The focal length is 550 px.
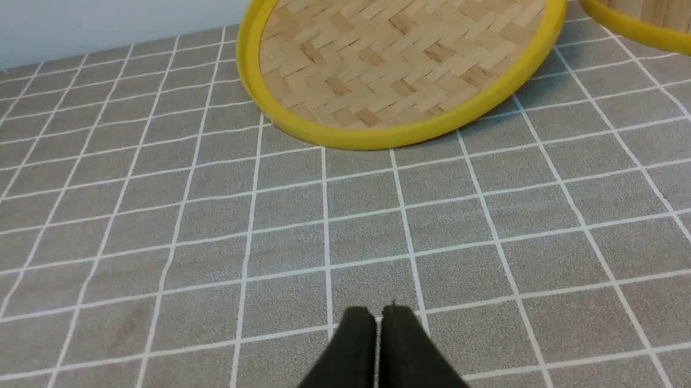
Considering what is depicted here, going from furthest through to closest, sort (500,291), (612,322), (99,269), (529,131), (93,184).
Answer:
(93,184) → (529,131) → (99,269) → (500,291) → (612,322)

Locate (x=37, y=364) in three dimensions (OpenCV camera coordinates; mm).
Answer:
(-161, 90, 296)

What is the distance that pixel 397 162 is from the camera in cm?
37.2

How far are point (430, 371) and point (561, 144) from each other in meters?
0.304

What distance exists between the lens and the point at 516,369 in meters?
0.248

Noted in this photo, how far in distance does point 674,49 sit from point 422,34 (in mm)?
189

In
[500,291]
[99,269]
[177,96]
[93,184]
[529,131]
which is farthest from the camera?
[177,96]

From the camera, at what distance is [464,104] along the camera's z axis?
37.1 cm

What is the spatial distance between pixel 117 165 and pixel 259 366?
224 mm

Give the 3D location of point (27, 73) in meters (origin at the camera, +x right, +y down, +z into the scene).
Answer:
(-0.316, -0.119, 0.570)

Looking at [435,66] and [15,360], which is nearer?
[15,360]

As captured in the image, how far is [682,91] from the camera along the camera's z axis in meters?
0.376

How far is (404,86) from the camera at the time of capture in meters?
0.416

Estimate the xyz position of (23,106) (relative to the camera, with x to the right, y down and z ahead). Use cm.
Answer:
(-29.1, -7.9, 51.8)

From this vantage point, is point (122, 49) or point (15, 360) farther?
point (122, 49)

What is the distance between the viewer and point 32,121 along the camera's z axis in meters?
0.494

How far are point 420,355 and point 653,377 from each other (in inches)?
7.63

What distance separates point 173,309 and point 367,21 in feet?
0.945

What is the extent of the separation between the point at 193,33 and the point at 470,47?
0.302m

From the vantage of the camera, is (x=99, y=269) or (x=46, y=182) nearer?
(x=99, y=269)

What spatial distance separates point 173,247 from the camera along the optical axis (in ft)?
1.135

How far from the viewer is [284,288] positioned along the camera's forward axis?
30.7cm

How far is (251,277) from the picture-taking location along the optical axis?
31.6cm
